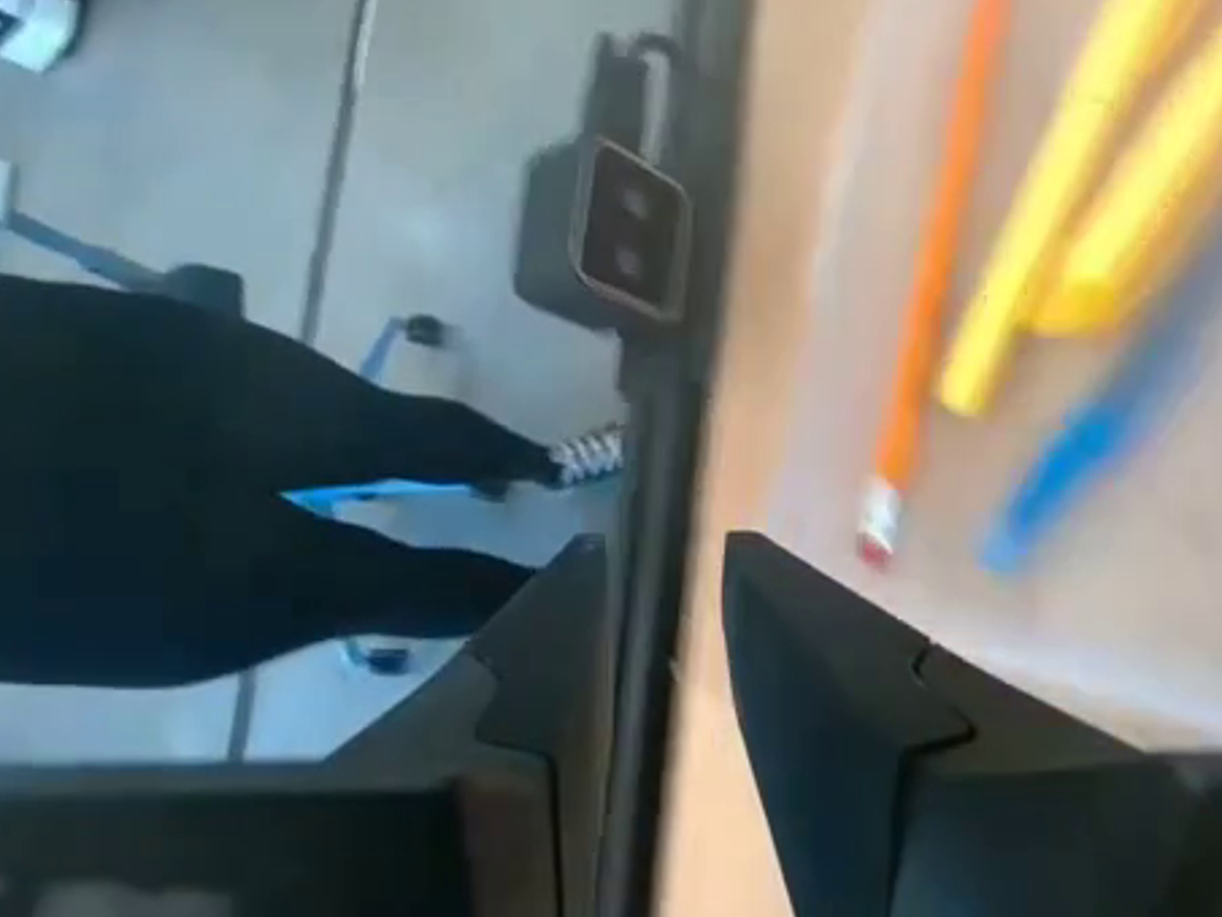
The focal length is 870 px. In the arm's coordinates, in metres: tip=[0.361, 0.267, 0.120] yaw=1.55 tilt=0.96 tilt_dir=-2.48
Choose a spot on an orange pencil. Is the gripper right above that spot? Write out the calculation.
Orange pencil: pixel (923, 328)
Spot straight below the gripper: (1002, 647)
Error right in the picture ≈ -0.007 m
Error up in the picture ≈ 0.079 m
Picture right, in the arm's axes = (cos(yaw), sin(yaw)) = (cos(1.55), sin(1.55)) = (0.021, 1.000)
Picture up, in the arm's axes = (-sin(yaw), cos(yaw)) = (-1.000, 0.021)
Move = error right × picture right + error up × picture up = -0.007 × (0.021, 1.000) + 0.079 × (-1.000, 0.021) = (-0.079, -0.005) m
Target = tip + move = (0.361, 0.267) + (-0.079, -0.005) = (0.282, 0.262) m
Distance to move = √((-0.079)² + (-0.005)²) = 0.079 m
Lined up (within 0.02 m)? 0.079 ≥ 0.02, so no
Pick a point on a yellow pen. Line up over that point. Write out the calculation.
Yellow pen: pixel (1101, 79)
Spot straight below the gripper: (1002, 647)
Error right in the picture ≈ 0.045 m
Error up in the picture ≈ 0.120 m
Picture right, in the arm's axes = (cos(yaw), sin(yaw)) = (cos(1.55), sin(1.55)) = (0.021, 1.000)
Picture up, in the arm's axes = (-sin(yaw), cos(yaw)) = (-1.000, 0.021)
Move = error right × picture right + error up × picture up = 0.045 × (0.021, 1.000) + 0.120 × (-1.000, 0.021) = (-0.119, 0.048) m
Target = tip + move = (0.361, 0.267) + (-0.119, 0.048) = (0.242, 0.315) m
Distance to move = √((-0.119)² + 0.048²) = 0.128 m
Already lined up (within 0.02 m)? 0.128 ≥ 0.02, so no
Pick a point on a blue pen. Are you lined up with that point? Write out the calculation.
Blue pen: pixel (1101, 434)
Spot straight below the gripper: (1002, 647)
Error right in the picture ≈ 0.028 m
Error up in the picture ≈ 0.045 m
Picture right, in the arm's axes = (cos(yaw), sin(yaw)) = (cos(1.55), sin(1.55)) = (0.021, 1.000)
Picture up, in the arm's axes = (-sin(yaw), cos(yaw)) = (-1.000, 0.021)
Move = error right × picture right + error up × picture up = 0.028 × (0.021, 1.000) + 0.045 × (-1.000, 0.021) = (-0.044, 0.029) m
Target = tip + move = (0.361, 0.267) + (-0.044, 0.029) = (0.317, 0.296) m
Distance to move = √((-0.044)² + 0.029²) = 0.053 m
Lined up (within 0.02 m)? 0.053 ≥ 0.02, so no
